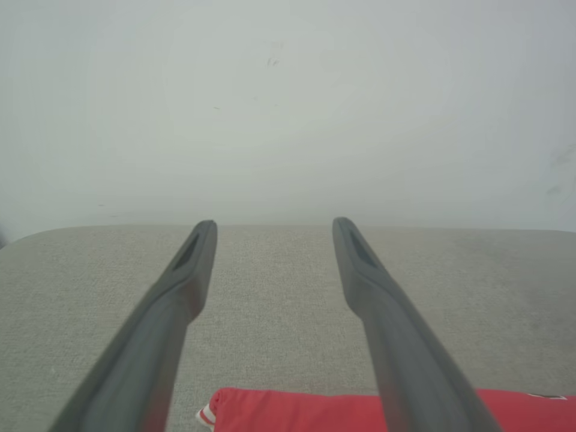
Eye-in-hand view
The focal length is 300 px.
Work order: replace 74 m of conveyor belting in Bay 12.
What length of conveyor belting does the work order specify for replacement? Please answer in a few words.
74 m of belting

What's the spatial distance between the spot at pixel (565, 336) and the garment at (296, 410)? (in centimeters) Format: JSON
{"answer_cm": 32.4}

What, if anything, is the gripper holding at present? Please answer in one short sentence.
The gripper does not appear to be holding anything.

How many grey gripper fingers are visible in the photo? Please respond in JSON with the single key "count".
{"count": 2}

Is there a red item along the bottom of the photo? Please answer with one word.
Yes

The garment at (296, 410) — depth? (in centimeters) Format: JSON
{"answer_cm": 21.9}

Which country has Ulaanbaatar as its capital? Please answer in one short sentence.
Ulaanbaatar is the capital of Mongolia.

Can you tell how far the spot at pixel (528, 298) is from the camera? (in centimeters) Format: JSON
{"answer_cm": 37.6}

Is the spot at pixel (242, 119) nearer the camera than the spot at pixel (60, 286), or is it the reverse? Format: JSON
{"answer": "spot at pixel (60, 286)"}

